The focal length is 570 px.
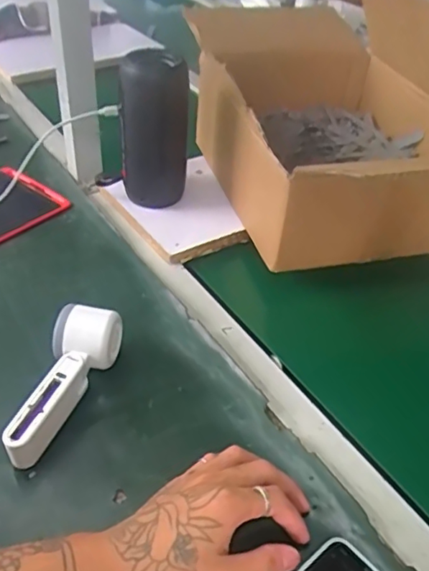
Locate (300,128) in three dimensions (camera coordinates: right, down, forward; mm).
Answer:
(130, -237, 866)

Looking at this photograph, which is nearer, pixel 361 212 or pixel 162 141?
pixel 361 212

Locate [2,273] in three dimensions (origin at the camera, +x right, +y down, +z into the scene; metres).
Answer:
(-0.250, -0.014, 0.668)

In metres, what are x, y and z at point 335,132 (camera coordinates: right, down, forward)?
(0.178, -0.225, 0.847)

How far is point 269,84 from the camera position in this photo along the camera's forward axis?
2.854 feet

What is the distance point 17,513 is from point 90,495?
5.8 cm

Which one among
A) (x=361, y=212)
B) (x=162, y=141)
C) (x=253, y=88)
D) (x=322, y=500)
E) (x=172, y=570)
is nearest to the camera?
(x=172, y=570)

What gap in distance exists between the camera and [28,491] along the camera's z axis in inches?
18.24

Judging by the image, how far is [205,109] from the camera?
830mm

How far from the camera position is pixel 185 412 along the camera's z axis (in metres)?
0.53

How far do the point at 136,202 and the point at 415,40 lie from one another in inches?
15.85

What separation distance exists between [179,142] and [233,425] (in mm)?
385

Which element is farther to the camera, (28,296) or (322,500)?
(28,296)

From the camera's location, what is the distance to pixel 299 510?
45.1cm

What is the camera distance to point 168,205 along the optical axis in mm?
791

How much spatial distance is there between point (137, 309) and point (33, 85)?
31.81 inches

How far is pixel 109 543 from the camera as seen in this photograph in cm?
38.3

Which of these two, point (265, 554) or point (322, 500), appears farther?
point (322, 500)

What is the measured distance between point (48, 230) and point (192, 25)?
1.234 ft

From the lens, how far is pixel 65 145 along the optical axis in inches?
32.16

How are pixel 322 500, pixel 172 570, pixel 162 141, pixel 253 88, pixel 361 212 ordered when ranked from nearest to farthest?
pixel 172 570, pixel 322 500, pixel 361 212, pixel 162 141, pixel 253 88

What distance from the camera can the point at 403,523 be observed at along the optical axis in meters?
0.46

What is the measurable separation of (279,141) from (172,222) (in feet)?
0.68
